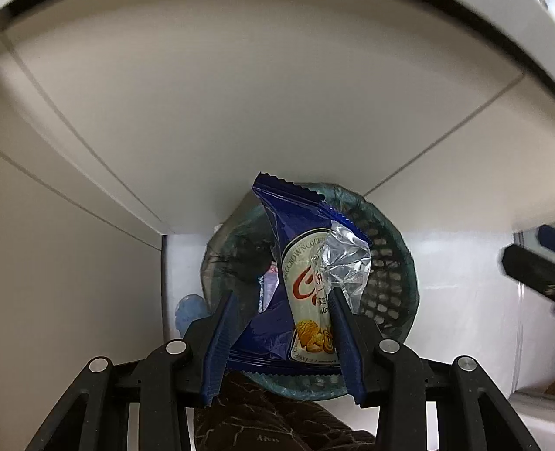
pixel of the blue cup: not in frame
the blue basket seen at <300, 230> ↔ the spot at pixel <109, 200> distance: no blue basket in this image
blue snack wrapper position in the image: <306, 279>
